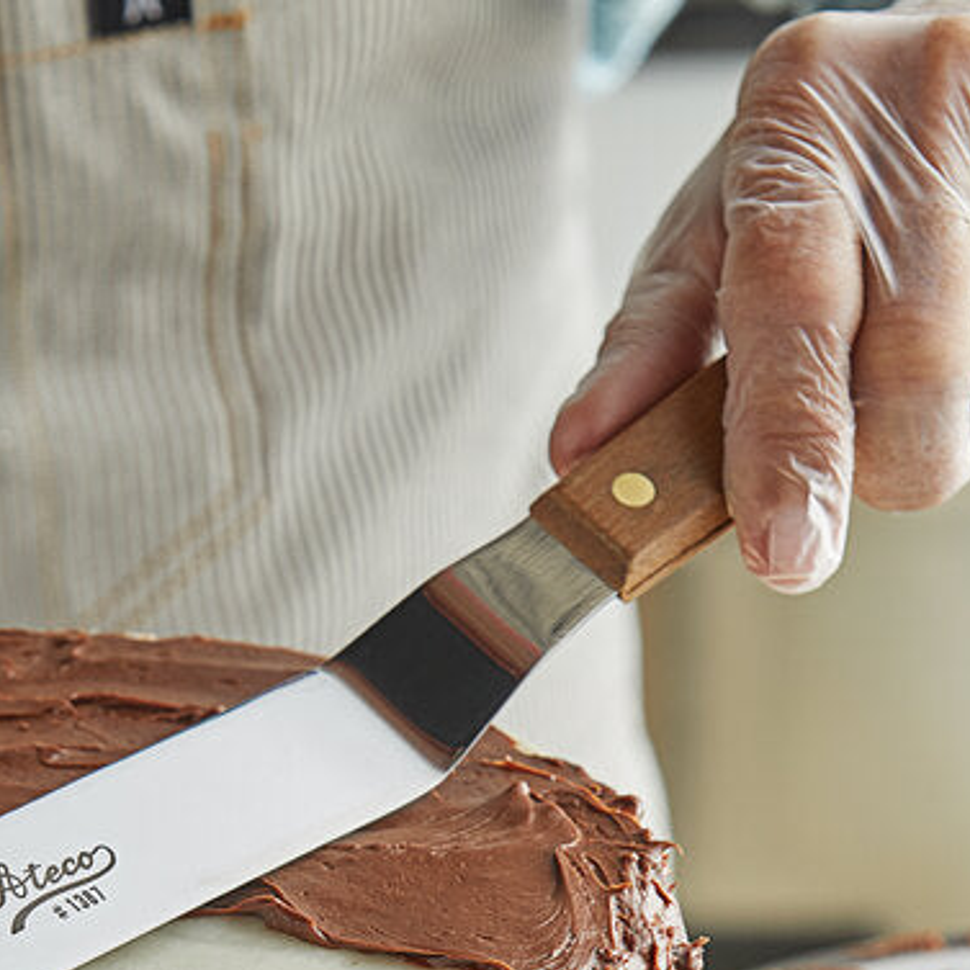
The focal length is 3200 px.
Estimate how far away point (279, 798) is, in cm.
62.0
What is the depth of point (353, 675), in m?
0.647
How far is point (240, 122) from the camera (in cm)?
85.9
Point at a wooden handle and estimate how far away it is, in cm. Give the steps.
Pixel: (647, 490)
Edge pixels: (587, 567), (724, 361)
Size in the image = √((724 - 587)² + (567 - 361)²) = 247 px
Real size ≈ 5.1 cm
Distance = focal length · real size / size in the image = 3200 · 5.1 / 247 = 66.1 cm
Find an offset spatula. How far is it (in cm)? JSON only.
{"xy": [222, 778], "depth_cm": 62.2}
